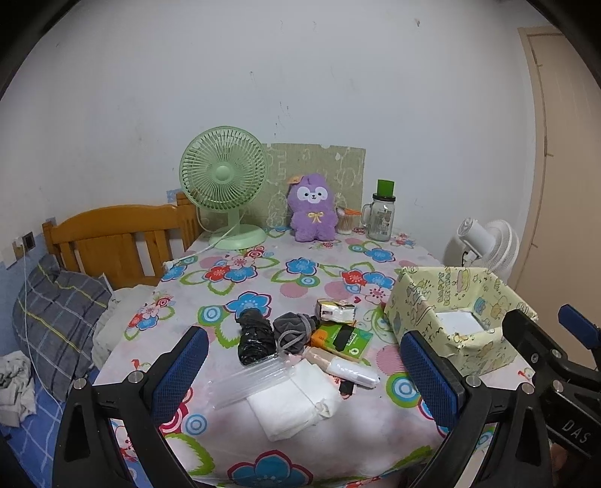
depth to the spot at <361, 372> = 24 centimetres
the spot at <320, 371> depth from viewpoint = 24 centimetres
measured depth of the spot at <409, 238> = 72 centimetres
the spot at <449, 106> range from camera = 61 centimetres
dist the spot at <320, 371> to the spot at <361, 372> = 5 centimetres
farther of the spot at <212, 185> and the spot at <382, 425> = the spot at <212, 185>
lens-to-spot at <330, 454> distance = 17 centimetres
